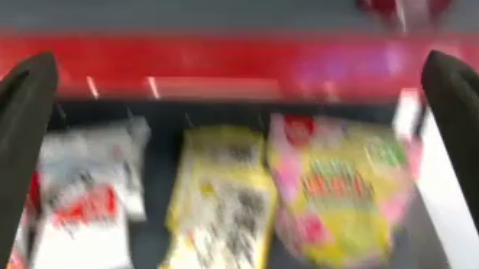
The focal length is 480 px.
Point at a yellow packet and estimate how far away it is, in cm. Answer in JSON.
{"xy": [223, 233], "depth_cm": 65.7}
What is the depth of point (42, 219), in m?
0.679
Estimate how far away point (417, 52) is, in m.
0.309
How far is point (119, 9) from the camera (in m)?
0.351
